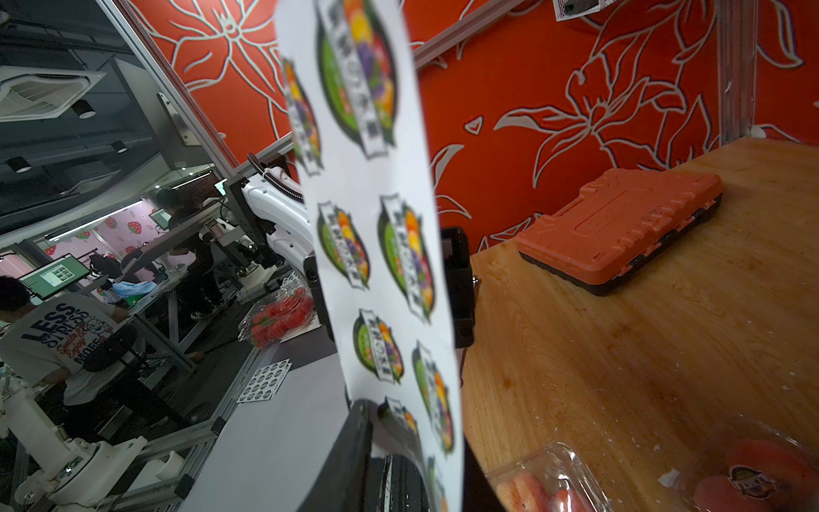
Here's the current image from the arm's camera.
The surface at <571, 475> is 0.059 m above the table.
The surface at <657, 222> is 0.054 m above the table.
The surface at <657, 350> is 0.000 m above the table.
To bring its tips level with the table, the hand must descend 0.297 m.
